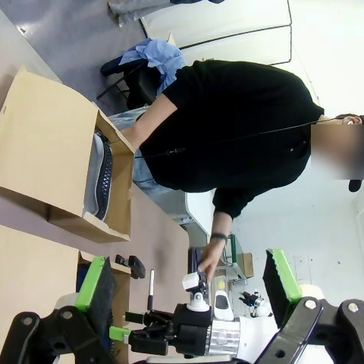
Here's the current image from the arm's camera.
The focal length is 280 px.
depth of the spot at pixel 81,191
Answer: 46.3 centimeters
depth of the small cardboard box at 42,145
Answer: 41.4 centimeters
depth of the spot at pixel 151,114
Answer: 77.8 centimeters
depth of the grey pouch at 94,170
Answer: 54.5 centimeters
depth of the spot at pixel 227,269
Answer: 247.0 centimeters
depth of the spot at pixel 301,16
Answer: 232.9 centimeters
